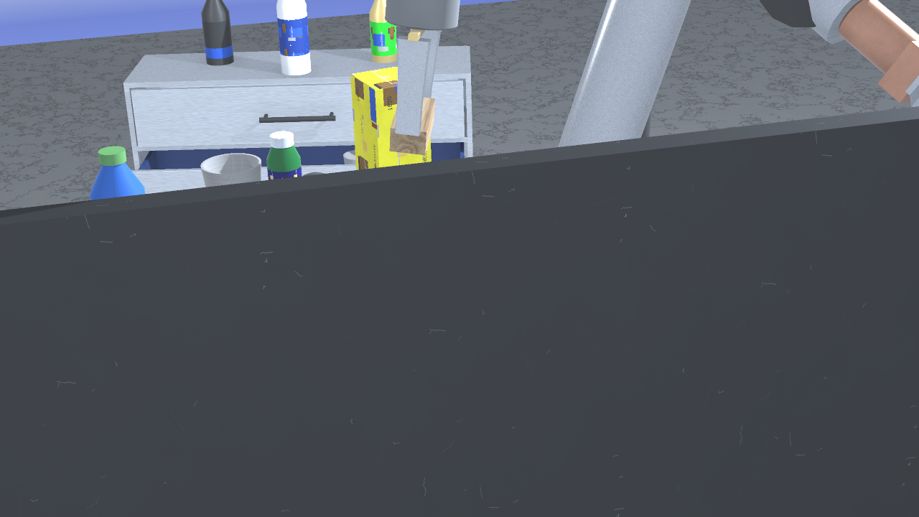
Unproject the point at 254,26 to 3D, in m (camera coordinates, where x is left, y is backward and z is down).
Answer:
(0.891, -5.876, -1.007)

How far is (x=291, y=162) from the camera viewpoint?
1.733m

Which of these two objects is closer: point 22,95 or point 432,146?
point 432,146

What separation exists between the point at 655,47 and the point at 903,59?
0.742ft

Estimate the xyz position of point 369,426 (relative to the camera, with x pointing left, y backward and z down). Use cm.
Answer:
(5.1, -76.1, 9.4)

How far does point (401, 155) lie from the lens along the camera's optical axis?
5.286 ft

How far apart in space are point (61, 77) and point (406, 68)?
4404 mm

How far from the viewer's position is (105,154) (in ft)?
4.992

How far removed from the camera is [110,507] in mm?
740

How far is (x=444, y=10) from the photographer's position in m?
1.147

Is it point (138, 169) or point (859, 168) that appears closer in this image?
point (859, 168)

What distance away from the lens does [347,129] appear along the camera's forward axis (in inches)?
108.81

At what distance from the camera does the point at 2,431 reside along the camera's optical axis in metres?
0.707

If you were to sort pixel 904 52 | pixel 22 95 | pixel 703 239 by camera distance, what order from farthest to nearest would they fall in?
pixel 22 95
pixel 904 52
pixel 703 239

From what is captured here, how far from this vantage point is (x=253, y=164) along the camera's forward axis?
5.505 ft

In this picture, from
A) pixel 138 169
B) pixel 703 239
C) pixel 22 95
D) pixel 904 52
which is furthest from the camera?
pixel 22 95

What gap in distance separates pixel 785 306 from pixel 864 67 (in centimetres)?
452.5

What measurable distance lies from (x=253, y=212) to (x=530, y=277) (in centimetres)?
15.9

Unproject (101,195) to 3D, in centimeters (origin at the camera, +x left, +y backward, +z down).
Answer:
(40.4, -152.6, -7.1)

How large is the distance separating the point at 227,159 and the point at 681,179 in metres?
1.025

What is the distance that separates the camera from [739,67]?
16.756 ft

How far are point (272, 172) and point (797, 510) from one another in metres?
1.023
